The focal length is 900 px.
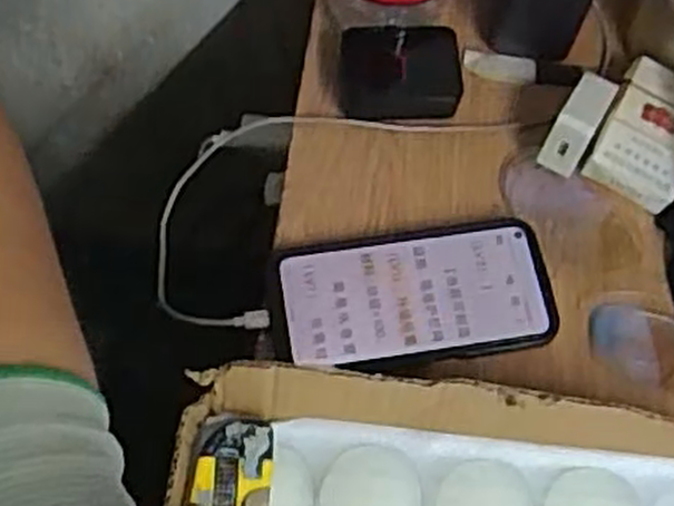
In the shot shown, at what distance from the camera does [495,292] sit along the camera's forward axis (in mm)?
530

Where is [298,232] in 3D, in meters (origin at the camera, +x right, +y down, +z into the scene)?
(-0.024, -0.013, 0.561)

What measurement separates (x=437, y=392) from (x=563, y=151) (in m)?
0.188

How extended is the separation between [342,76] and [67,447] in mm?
411

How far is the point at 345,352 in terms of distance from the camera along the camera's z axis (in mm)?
516

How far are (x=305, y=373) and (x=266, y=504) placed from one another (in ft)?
0.223

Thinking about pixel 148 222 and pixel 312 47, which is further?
pixel 148 222

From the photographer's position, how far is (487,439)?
0.481m

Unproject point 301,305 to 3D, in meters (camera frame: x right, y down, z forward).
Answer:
(-0.021, 0.031, 0.523)

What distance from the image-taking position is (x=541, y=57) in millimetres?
622

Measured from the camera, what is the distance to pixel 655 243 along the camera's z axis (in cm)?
56.3

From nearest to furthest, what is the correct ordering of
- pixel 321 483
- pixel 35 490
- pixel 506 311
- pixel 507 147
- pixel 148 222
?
pixel 35 490 < pixel 321 483 < pixel 506 311 < pixel 507 147 < pixel 148 222

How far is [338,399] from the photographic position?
18.42 inches

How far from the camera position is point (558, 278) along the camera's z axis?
55.1 centimetres

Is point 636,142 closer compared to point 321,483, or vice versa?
point 321,483

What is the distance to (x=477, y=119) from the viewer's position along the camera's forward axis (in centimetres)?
59.9

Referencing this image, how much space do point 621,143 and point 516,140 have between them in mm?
67

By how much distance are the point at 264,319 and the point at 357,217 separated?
0.093 m

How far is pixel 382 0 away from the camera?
1.887 feet

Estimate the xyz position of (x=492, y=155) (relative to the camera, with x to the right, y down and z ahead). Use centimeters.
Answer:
(10.3, -6.4, 59.1)

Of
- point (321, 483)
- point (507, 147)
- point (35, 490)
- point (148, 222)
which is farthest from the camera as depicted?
point (148, 222)

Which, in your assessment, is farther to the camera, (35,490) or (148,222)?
(148,222)

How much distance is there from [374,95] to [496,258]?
0.446ft
